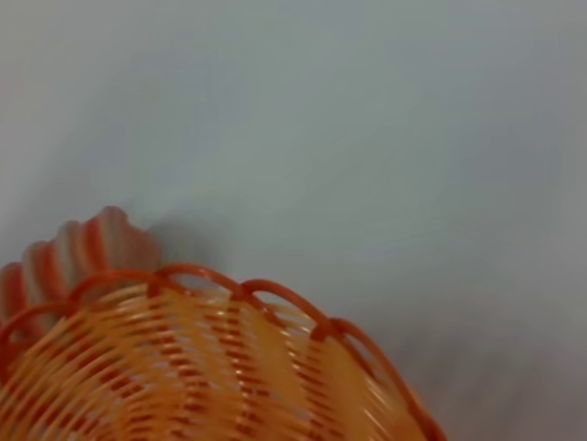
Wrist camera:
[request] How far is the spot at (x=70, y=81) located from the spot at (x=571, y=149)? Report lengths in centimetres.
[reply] Approximately 28.6 centimetres.
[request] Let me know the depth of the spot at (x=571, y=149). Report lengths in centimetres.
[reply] Approximately 28.1 centimetres.
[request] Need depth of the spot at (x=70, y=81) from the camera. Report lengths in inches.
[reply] Approximately 17.7 inches.
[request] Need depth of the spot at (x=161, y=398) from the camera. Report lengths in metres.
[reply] Approximately 0.292 metres.
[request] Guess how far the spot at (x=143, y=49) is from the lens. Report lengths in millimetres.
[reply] Approximately 433 millimetres.
